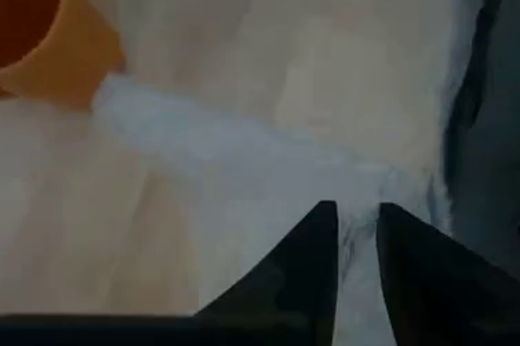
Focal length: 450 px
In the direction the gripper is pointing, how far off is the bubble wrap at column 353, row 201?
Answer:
167 mm
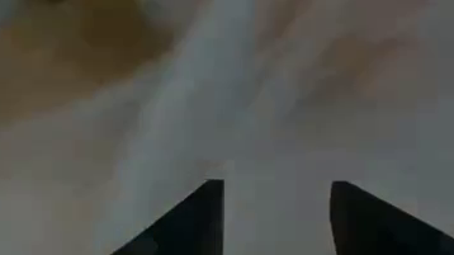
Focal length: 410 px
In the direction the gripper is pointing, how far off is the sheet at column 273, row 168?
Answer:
77 mm
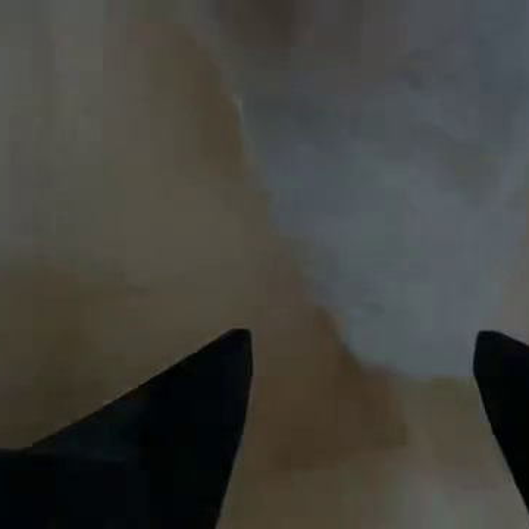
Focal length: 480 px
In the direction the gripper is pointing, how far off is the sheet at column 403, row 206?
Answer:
50 mm
